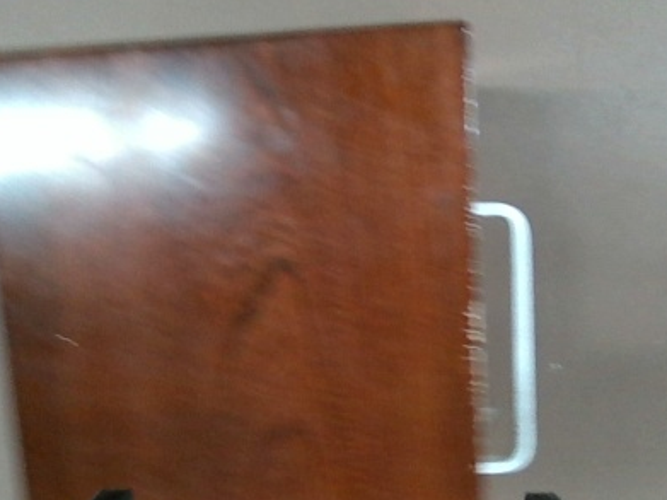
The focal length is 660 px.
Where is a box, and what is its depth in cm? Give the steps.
Location: (229, 323)
Opposite edges: (7, 352), (476, 338)
Span in pixels = √((476 − 7)² + (352 − 338)²) = 469 px
Physical span ≈ 25.2 cm
Distance = focal length × physical span ÷ span in pixels = 660 × 25.2 ÷ 469 = 35.5 cm
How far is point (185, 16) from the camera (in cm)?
53.5
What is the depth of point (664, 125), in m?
0.528
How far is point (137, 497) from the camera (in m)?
0.363
